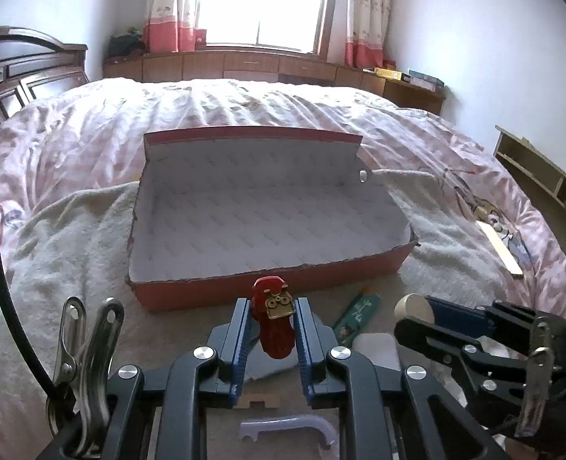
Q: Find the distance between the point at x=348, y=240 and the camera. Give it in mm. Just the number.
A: 290
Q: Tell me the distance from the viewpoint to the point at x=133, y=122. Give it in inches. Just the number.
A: 17.2
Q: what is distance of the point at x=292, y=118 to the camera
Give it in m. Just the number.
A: 0.507
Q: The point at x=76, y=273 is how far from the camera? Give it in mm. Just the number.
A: 191
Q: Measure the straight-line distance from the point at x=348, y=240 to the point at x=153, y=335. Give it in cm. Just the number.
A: 23.1
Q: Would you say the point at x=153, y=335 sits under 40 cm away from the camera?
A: yes
